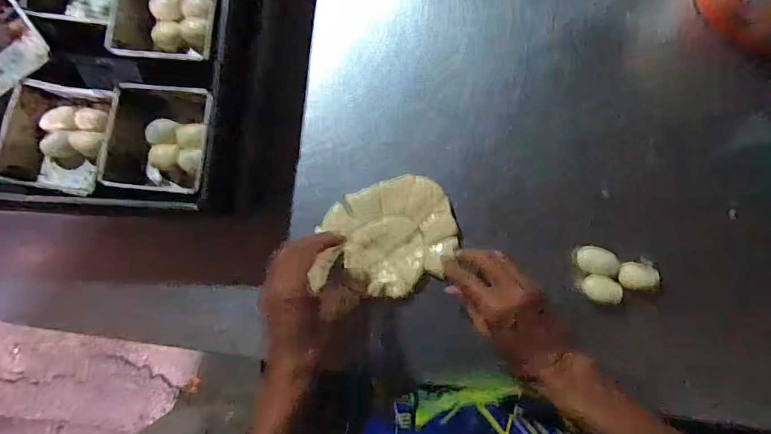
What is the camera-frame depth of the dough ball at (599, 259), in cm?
51.0
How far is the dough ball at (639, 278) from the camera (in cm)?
50.3
